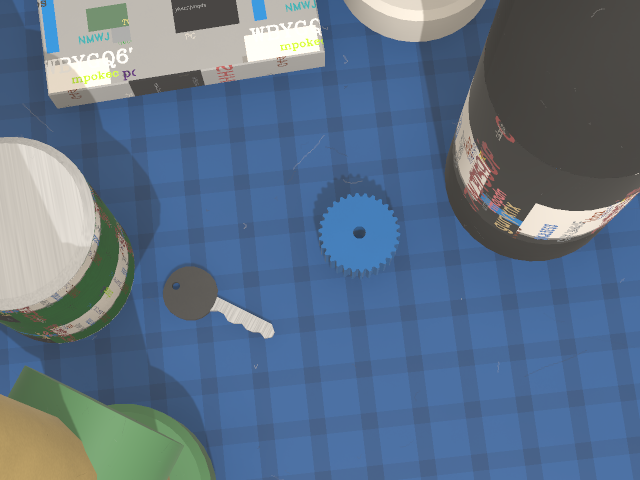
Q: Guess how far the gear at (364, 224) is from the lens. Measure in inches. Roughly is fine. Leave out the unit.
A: 23
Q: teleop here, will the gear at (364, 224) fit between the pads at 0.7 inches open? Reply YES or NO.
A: NO
